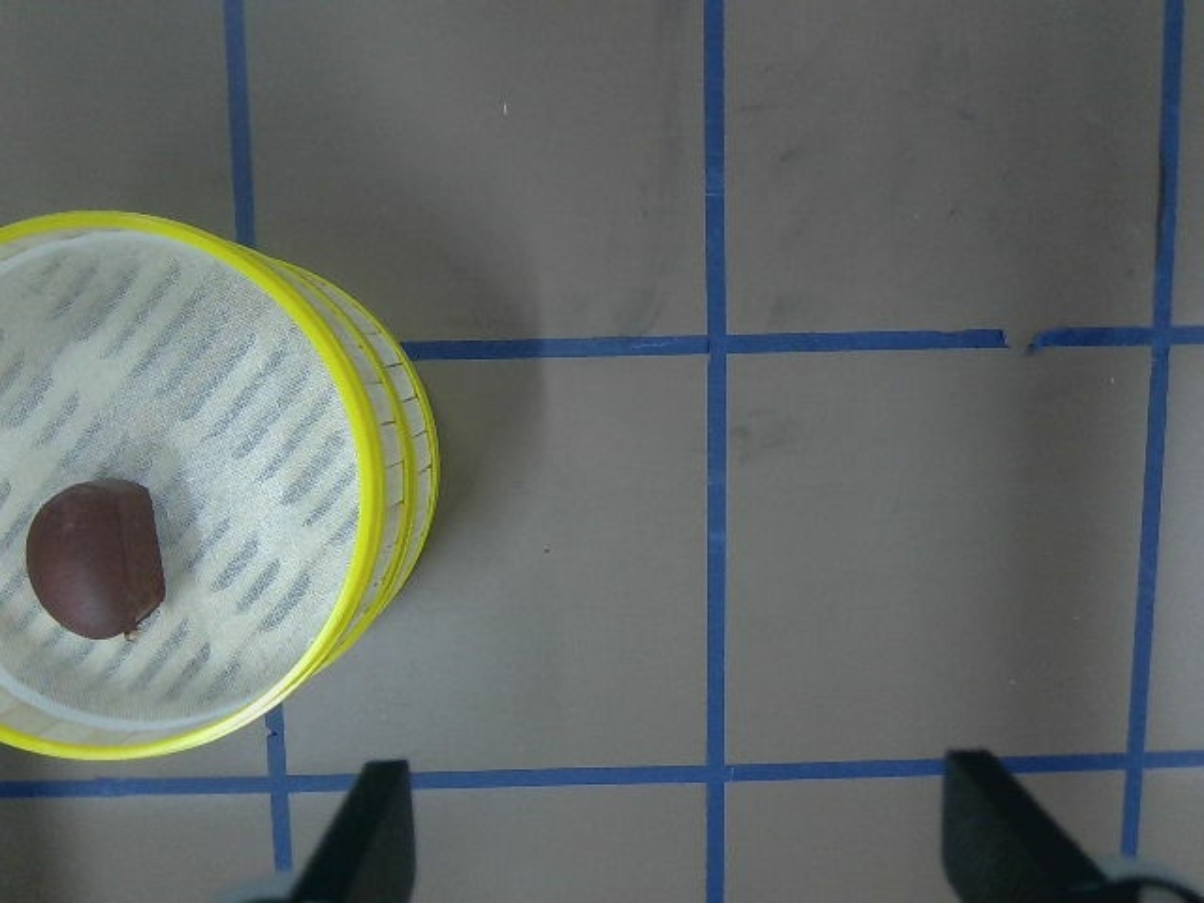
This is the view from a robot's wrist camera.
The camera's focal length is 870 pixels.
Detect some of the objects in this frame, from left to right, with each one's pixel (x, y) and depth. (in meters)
1. dark brown oval object: [95, 557], 0.338 m
2. yellow-rimmed white mesh basket: [283, 441], 0.373 m

